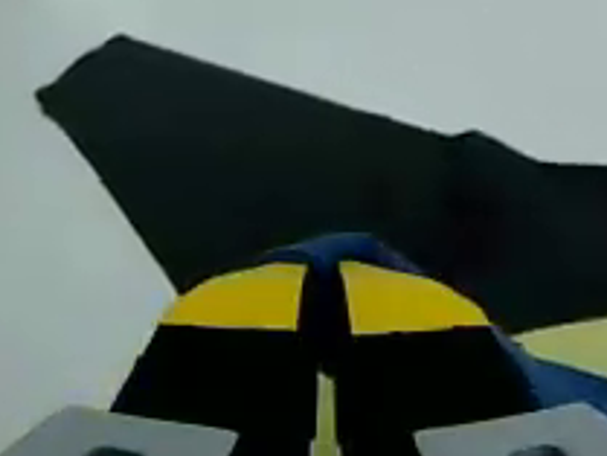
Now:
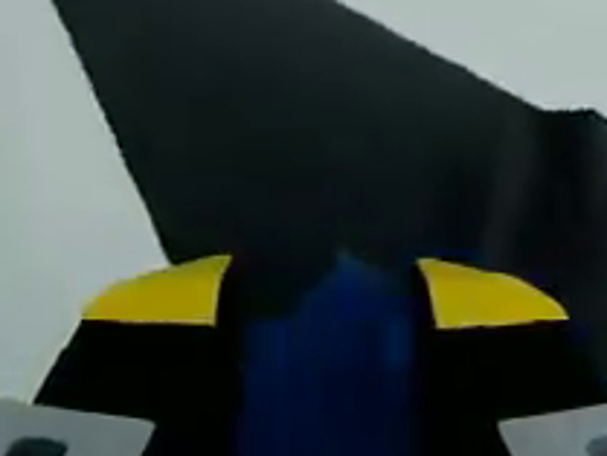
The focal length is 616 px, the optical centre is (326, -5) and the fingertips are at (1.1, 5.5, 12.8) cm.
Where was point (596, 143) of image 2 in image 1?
[484, 157]
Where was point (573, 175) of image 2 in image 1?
[474, 186]
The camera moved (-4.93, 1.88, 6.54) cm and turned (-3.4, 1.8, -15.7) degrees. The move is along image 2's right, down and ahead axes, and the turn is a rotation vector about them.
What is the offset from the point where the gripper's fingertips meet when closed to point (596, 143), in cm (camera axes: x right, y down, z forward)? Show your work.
Match in image 1: (484, 157)
Lens distortion: too large to triangulate
Depth by eye ≈ 18.5 cm
Right of the camera ≈ 8.9 cm
Down from the camera ≈ 4.9 cm
Offset = (right, down, depth) - fingertips = (8.9, 4.9, 18.5) - (1.1, 5.5, 12.8) = (7.8, -0.6, 5.7) cm
Is that point where the fingertips would close? no
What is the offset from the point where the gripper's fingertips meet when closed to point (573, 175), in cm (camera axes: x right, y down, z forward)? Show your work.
Match in image 1: (474, 186)
Lens distortion: too large to triangulate
Depth by eye ≈ 18.4 cm
Right of the camera ≈ 8.1 cm
Down from the camera ≈ 5.9 cm
Offset = (right, down, depth) - fingertips = (8.1, 5.9, 18.4) - (1.1, 5.5, 12.8) = (7.0, 0.4, 5.6) cm
Is that point where the fingertips would close? no
